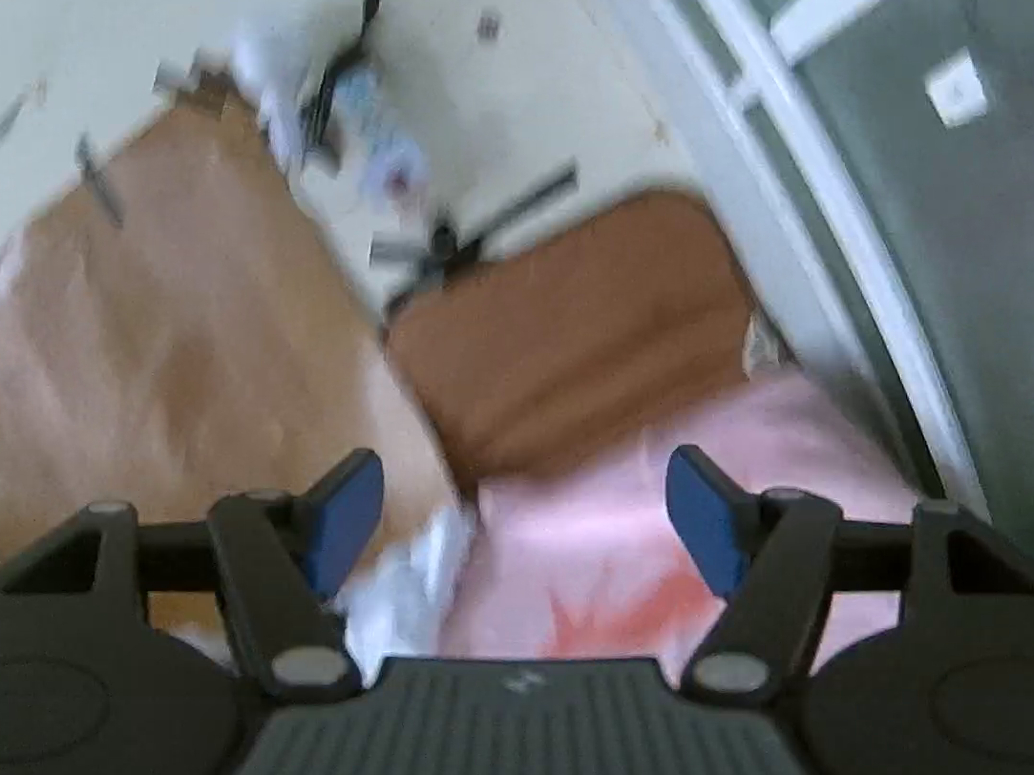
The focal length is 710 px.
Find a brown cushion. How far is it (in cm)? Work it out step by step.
Position in the image: (596, 333)
Edges: (428, 416), (736, 262)
Size in pixels = √((736 - 428)² + (416 - 262)²) = 344 px
Actual size ≈ 32.3 cm
Distance = focal length × actual size / size in pixels = 710 × 32.3 / 344 = 66.7 cm
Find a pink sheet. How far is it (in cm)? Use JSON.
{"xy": [580, 566], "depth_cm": 43.2}
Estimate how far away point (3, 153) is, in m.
0.76
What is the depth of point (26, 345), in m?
0.71
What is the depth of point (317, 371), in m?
0.68
